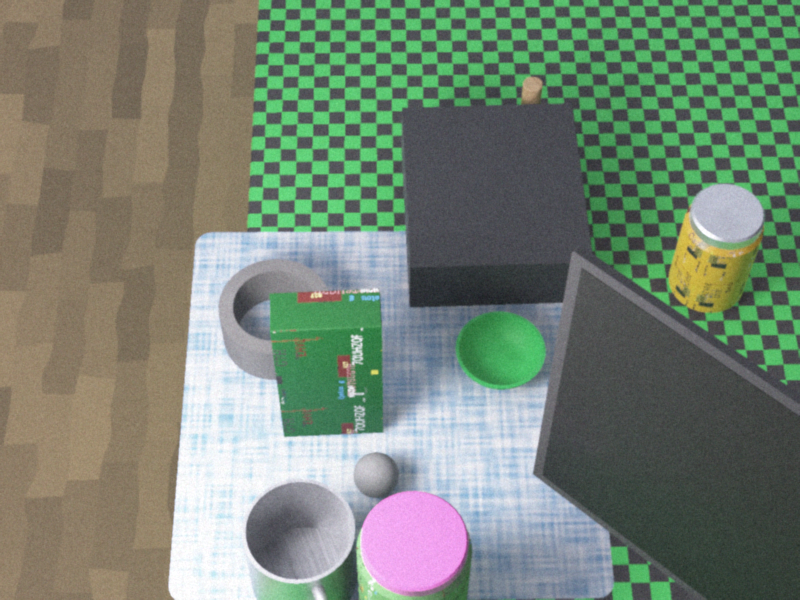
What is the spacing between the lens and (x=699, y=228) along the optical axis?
131.3 centimetres

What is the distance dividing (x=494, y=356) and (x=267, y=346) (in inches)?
8.34

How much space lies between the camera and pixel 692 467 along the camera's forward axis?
1.005 metres

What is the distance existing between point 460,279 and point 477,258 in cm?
2.8

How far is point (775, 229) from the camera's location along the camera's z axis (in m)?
1.456

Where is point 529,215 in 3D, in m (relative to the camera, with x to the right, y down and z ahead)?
(0.121, -0.079, 1.378)

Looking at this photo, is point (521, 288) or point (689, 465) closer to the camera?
point (689, 465)

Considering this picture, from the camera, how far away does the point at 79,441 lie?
7.091ft

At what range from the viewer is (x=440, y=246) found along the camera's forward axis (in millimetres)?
1358

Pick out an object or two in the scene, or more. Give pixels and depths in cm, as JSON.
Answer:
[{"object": "jar", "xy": [717, 248], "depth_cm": 131.8}]

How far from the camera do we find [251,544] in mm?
1221

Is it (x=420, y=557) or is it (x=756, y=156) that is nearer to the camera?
(x=420, y=557)

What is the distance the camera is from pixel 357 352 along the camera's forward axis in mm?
1210

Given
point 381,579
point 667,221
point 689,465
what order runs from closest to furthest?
point 689,465
point 381,579
point 667,221

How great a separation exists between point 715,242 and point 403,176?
1.065ft

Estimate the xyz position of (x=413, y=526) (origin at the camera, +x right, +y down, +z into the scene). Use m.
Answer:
(0.010, 0.174, 1.134)

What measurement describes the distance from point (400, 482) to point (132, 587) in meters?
0.855

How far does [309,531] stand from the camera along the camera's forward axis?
1273 millimetres
